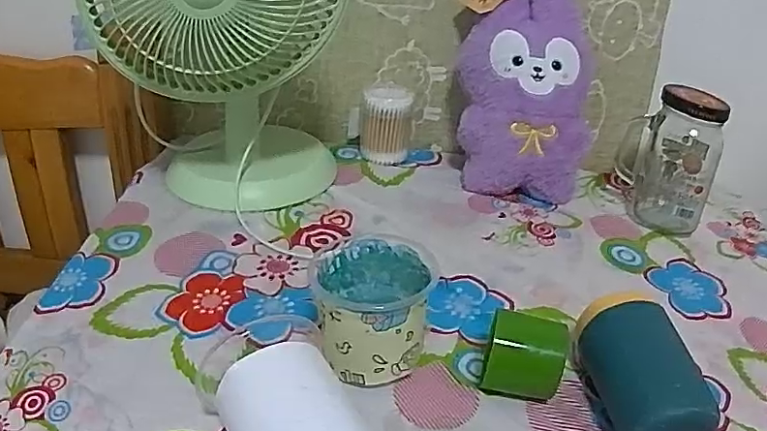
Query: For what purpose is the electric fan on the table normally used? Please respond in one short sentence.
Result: It is normally used to circulate air and keep people cool.
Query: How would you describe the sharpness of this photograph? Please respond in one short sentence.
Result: The photograph is somewhat soft and lacks fine detail.
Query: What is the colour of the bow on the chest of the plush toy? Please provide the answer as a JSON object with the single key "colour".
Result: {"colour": "yellow"}
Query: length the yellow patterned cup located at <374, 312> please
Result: about 96mm
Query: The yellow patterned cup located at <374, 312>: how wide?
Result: about 62mm
